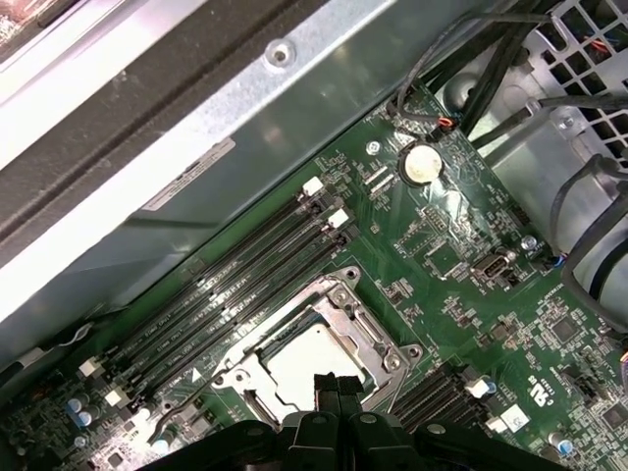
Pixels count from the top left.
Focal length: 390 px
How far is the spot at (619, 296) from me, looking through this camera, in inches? 8.9 inches
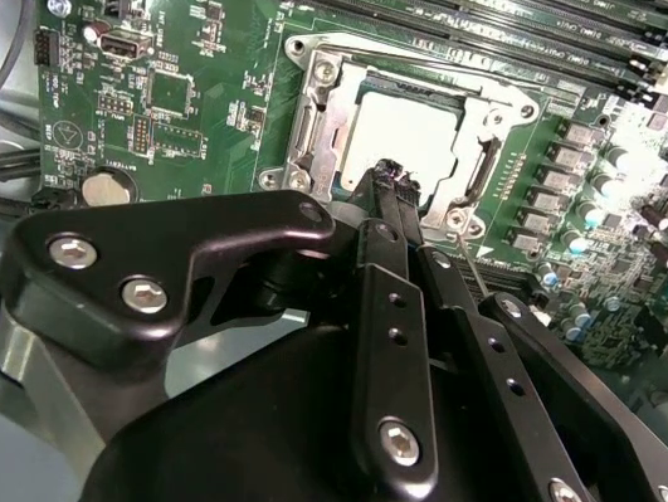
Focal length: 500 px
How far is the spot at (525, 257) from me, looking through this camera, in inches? 9.1 inches
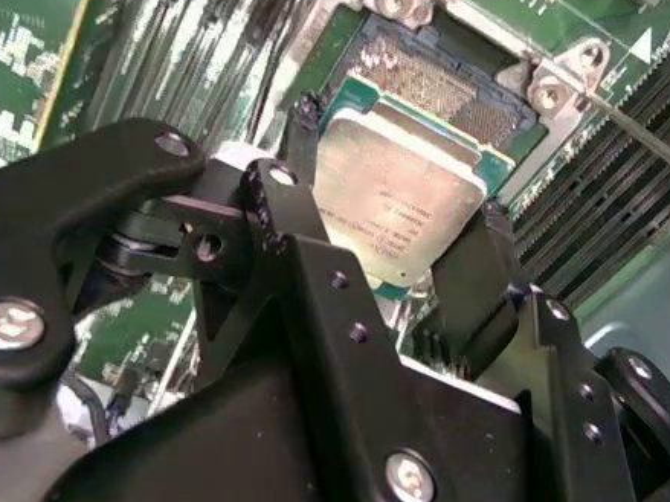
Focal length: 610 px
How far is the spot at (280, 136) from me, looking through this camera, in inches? 6.4 inches
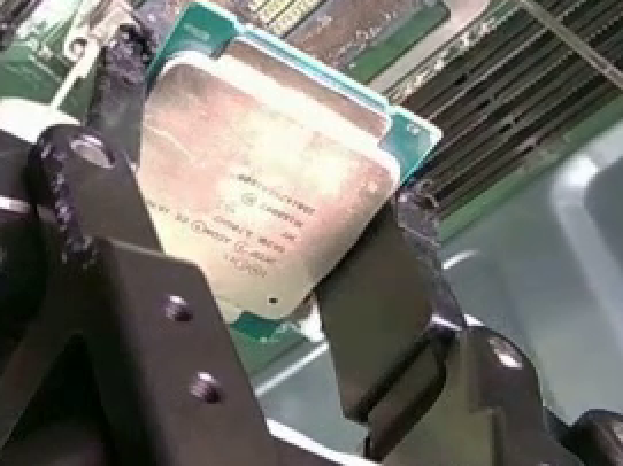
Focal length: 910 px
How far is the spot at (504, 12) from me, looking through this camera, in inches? 9.4 inches
